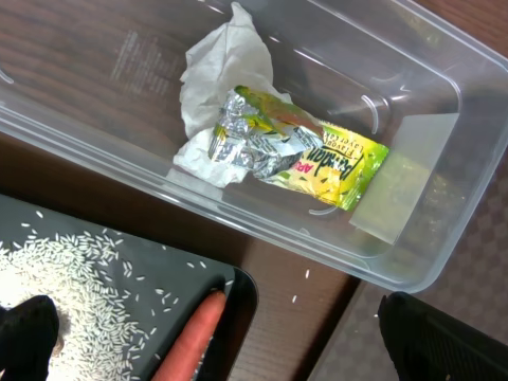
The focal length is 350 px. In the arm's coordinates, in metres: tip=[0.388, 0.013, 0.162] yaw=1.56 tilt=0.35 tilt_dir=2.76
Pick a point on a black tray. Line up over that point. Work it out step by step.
Black tray: at (180, 272)
Where the gripper would land: (189, 206)
Error right in the image ~ -0.007 m
Error up in the image ~ -0.051 m
Image right, in the arm's axes = (cos(yaw), sin(yaw)) = (cos(1.56), sin(1.56)) = (0.011, 1.000)
Image up, in the arm's axes = (-sin(yaw), cos(yaw)) = (-1.000, 0.011)
Move = error right * image right + error up * image up = -0.007 * (0.011, 1.000) + (-0.051) * (-1.000, 0.011) = (0.051, -0.008) m
New position = tip + move = (0.388, 0.013) + (0.051, -0.008) = (0.439, 0.005) m
Length of the move = sqrt(0.051**2 + (-0.008)**2) = 0.052 m
Lined up before the move (within 0.02 m)? 0.052 >= 0.02, so no
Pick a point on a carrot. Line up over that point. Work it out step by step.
Carrot: at (195, 338)
Where the gripper would land: (189, 206)
Error right in the image ~ 0.003 m
Error up in the image ~ -0.098 m
Image right, in the arm's axes = (cos(yaw), sin(yaw)) = (cos(1.56), sin(1.56)) = (0.011, 1.000)
Image up, in the arm's axes = (-sin(yaw), cos(yaw)) = (-1.000, 0.011)
Move = error right * image right + error up * image up = 0.003 * (0.011, 1.000) + (-0.098) * (-1.000, 0.011) = (0.098, 0.002) m
New position = tip + move = (0.388, 0.013) + (0.098, 0.002) = (0.486, 0.015) m
Length of the move = sqrt(0.098**2 + 0.002**2) = 0.098 m
Lined up before the move (within 0.02 m)? 0.098 >= 0.02, so no
